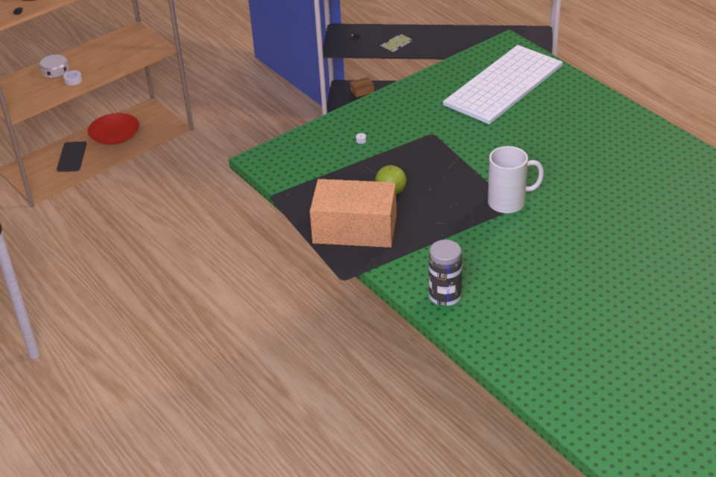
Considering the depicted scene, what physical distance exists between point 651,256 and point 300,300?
120.3cm

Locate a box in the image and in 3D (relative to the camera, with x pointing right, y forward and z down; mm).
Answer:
(353, 212), at (-8, 2349, -50)

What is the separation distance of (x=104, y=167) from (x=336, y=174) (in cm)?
141.2

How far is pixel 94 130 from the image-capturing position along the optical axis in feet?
12.808

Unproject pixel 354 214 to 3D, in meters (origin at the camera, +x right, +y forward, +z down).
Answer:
(-0.007, 2.351, -0.047)

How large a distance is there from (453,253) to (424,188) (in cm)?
36.7

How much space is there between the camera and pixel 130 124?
12.884ft

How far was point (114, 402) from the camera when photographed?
3.035 m

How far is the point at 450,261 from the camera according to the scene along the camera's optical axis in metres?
2.187

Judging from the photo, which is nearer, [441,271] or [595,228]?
[441,271]

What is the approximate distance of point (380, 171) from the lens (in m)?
2.498

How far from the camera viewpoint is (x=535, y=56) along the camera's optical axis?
113.31 inches

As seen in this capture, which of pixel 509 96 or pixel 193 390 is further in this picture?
pixel 193 390

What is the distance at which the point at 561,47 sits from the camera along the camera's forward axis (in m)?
4.216

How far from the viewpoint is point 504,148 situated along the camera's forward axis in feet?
8.023

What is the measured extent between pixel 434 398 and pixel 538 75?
83.6cm

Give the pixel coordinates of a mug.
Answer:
[509, 179]

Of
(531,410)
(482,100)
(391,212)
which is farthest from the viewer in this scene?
(482,100)

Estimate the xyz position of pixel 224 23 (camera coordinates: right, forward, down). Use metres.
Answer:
(-0.492, 4.439, -0.796)
